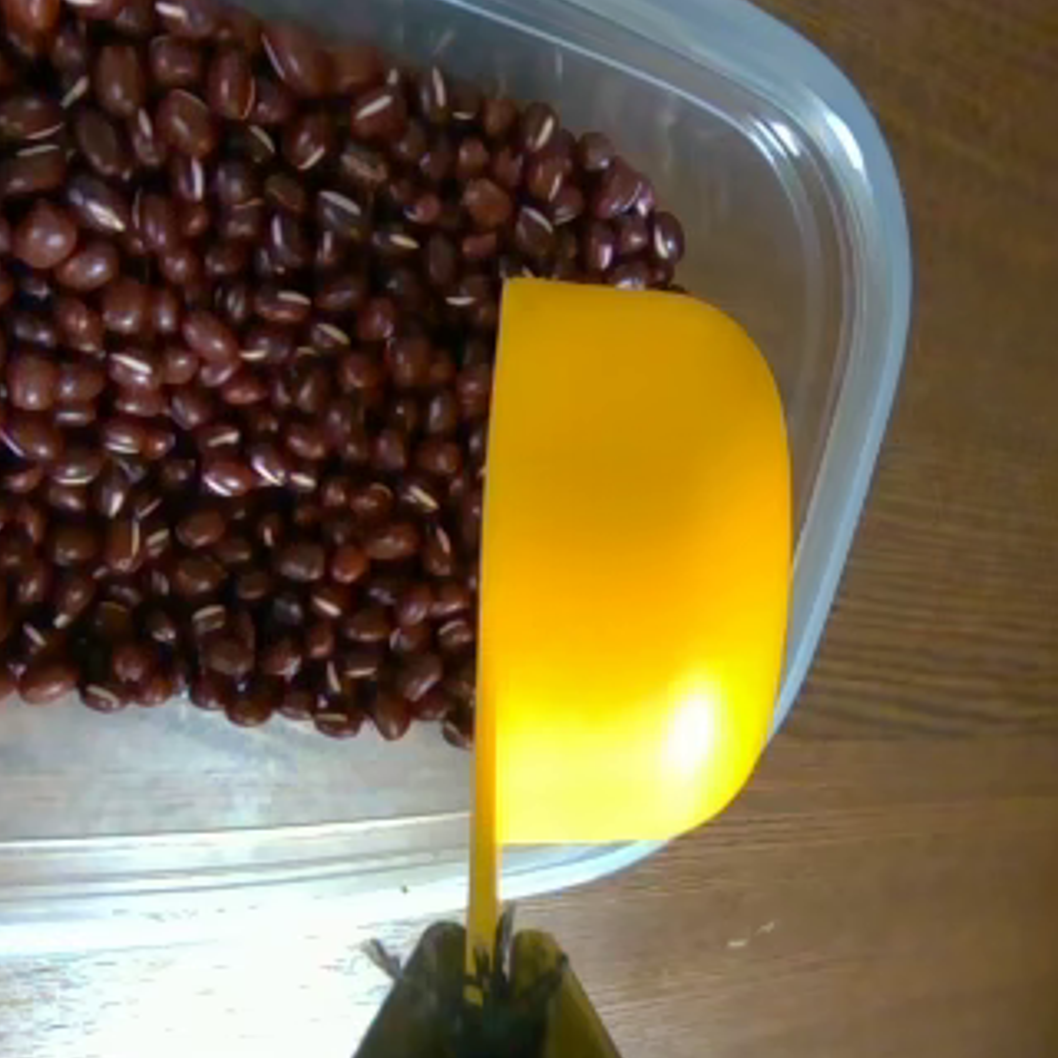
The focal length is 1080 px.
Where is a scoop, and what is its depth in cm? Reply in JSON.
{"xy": [636, 438], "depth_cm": 10.4}
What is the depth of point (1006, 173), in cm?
25.1
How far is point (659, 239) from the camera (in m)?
0.16
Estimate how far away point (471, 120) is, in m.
0.14
